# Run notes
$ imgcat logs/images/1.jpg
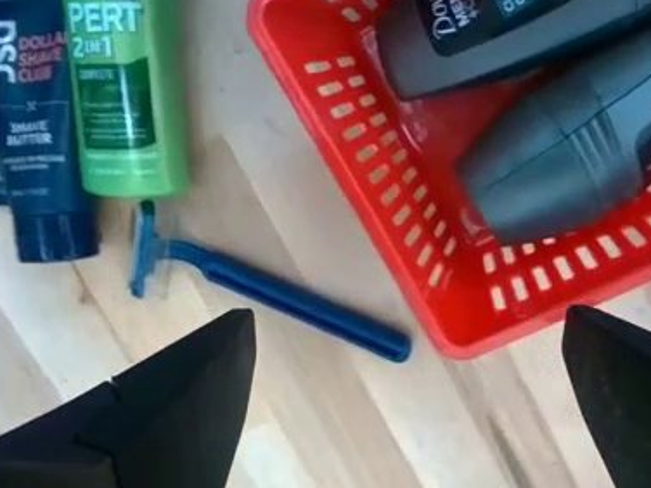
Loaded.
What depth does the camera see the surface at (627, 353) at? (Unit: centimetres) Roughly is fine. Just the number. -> 8
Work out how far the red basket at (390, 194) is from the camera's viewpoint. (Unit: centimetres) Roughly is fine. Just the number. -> 16
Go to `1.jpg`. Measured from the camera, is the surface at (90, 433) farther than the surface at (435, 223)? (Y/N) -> N.
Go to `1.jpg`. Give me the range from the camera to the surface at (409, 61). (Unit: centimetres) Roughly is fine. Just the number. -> 17
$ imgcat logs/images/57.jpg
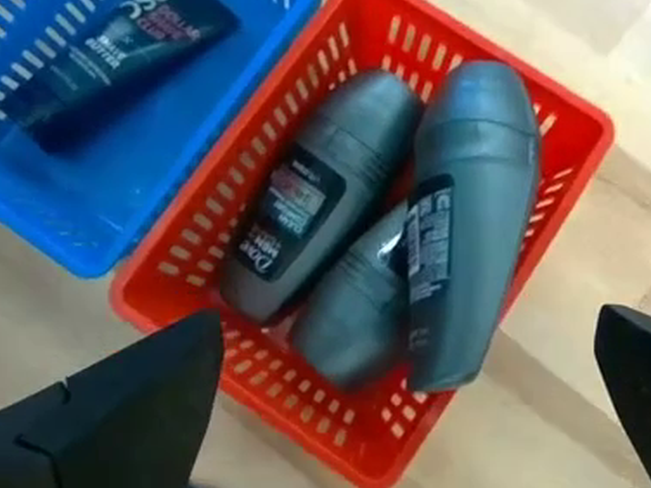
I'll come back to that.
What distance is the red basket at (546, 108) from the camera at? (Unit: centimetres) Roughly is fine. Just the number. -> 19
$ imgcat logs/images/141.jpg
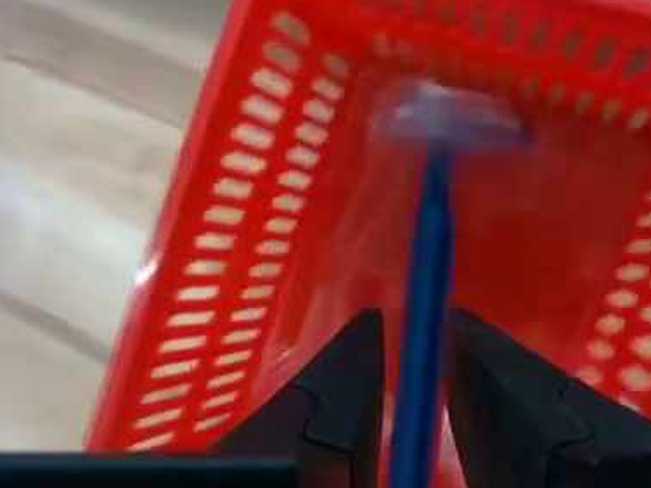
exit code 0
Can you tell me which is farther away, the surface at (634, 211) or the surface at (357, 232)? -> surface at (357, 232)
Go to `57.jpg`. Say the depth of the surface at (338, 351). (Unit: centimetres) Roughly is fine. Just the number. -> 20
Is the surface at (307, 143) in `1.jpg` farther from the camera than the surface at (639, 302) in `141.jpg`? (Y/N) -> Y.
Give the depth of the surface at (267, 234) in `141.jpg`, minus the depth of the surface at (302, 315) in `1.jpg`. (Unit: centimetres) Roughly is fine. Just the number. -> -5
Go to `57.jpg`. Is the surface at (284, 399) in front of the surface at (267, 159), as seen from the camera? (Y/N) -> Y.
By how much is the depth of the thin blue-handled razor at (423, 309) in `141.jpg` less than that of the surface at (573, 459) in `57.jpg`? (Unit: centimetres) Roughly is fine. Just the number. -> 7
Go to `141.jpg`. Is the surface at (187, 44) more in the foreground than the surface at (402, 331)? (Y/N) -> N.
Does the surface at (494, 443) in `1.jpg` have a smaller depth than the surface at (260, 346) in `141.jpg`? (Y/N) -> N.
